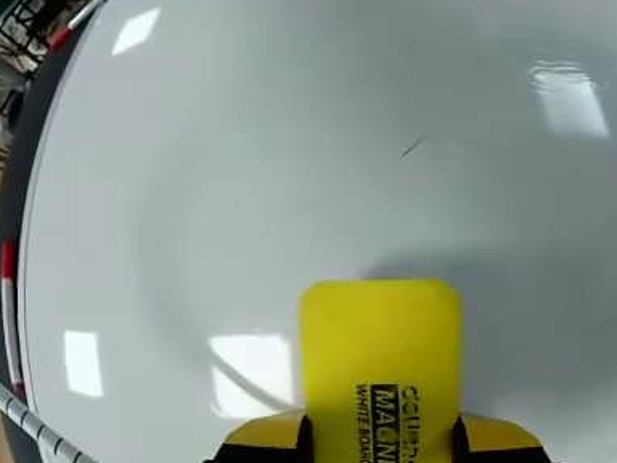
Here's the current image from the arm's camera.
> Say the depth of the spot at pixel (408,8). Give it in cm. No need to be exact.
Maybe 19 cm.
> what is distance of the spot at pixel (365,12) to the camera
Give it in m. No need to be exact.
Approximately 0.19 m.
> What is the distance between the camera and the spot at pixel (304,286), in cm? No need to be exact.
16 cm.
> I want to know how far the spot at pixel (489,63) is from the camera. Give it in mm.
Its depth is about 164 mm.
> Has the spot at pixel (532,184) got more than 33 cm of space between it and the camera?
No.
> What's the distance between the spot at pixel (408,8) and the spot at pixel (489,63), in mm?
Estimated: 68 mm.
